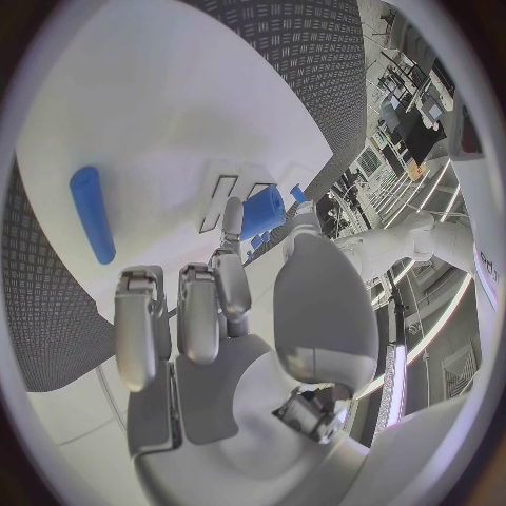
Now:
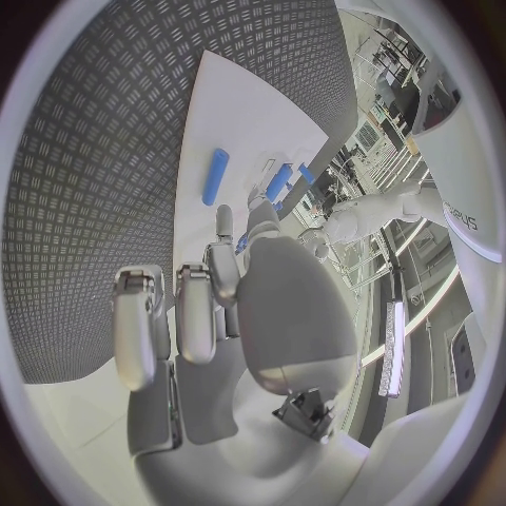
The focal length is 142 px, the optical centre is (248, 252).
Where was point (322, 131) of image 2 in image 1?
[325, 144]
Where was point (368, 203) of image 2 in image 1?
[375, 240]
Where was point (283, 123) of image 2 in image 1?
[256, 114]
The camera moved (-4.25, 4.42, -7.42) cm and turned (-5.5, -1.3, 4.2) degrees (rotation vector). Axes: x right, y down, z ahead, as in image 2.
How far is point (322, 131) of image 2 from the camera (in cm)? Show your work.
Same point in image 1: (325, 144)
Lens distortion: too large to triangulate
Depth: about 24.8 cm
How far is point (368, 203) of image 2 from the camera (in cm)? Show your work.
Same point in image 1: (375, 240)
Lens distortion: too large to triangulate
Depth: about 35.8 cm
